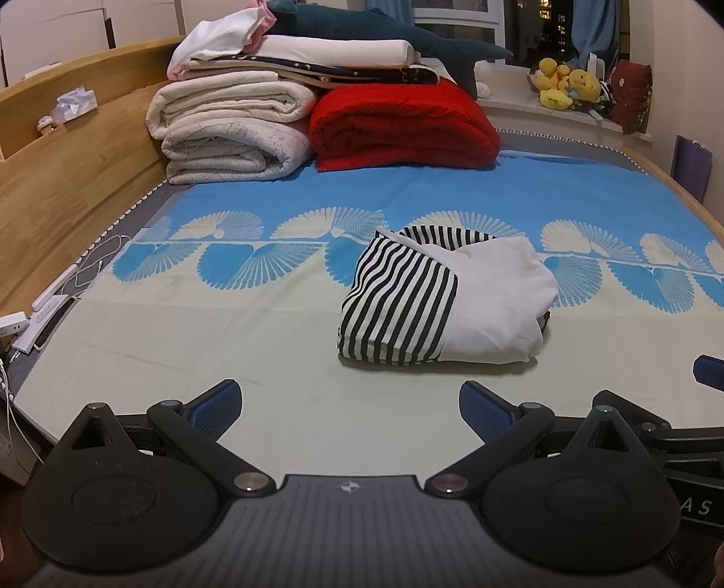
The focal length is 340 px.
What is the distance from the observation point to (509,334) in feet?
1.320

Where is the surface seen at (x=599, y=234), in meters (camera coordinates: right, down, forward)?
(0.605, -0.168, 0.660)

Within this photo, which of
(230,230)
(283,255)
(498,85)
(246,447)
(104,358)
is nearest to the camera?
(246,447)

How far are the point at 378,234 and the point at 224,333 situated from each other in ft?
1.052

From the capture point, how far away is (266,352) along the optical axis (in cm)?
49.5

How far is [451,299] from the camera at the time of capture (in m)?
0.440

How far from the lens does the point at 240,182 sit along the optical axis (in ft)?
3.361

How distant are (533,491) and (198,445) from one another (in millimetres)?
76

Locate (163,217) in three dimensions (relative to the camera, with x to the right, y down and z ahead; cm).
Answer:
(-59.2, -26.2, 90.6)

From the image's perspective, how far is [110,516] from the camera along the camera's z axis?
0.040 metres

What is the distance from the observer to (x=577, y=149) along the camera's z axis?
43.31 inches

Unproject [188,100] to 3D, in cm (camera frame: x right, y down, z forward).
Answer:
(-58.0, -70.4, 91.8)

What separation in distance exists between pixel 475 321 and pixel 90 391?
0.632m

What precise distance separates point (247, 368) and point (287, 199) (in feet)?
1.856

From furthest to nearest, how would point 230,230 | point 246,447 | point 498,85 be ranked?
1. point 498,85
2. point 230,230
3. point 246,447

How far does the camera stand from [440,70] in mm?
916

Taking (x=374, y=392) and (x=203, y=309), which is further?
(x=203, y=309)

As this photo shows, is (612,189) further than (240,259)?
Yes

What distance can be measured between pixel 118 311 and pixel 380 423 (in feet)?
1.933

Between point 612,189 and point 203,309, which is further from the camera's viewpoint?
point 612,189

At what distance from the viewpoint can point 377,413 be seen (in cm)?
40.5

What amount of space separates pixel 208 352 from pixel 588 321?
2.056 feet

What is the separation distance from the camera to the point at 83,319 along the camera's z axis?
585 mm
